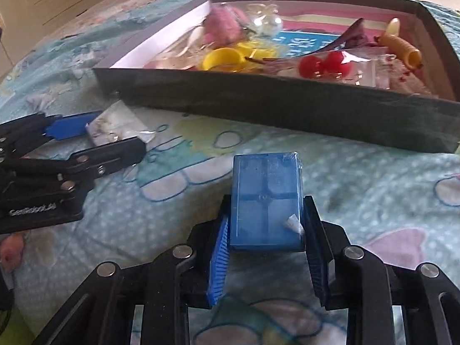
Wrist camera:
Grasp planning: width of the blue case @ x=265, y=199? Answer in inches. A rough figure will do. 1in
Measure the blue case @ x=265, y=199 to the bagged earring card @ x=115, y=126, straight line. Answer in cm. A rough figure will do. 14cm
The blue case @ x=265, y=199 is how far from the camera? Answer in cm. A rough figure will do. 10cm
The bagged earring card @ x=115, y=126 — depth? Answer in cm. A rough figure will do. 17cm
